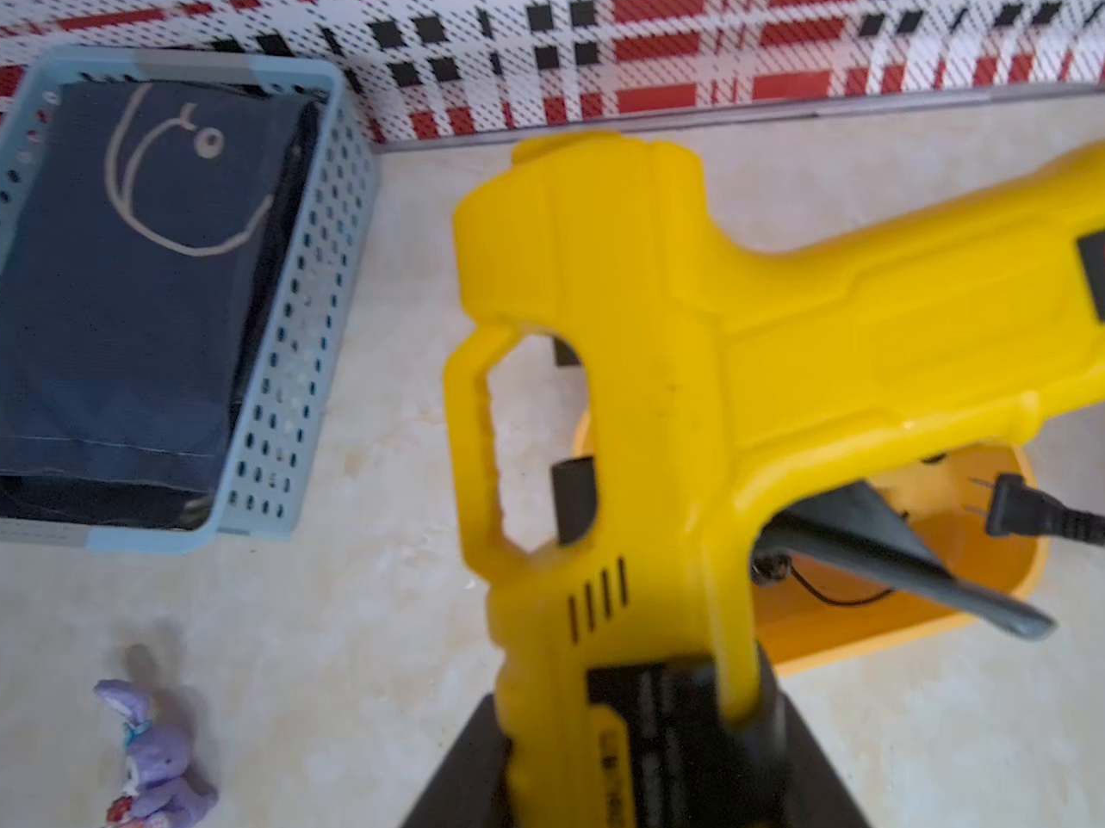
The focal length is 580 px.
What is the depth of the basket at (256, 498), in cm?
33.7
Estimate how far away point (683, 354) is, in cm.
6.3
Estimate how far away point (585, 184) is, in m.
0.07
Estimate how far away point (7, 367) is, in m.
0.33
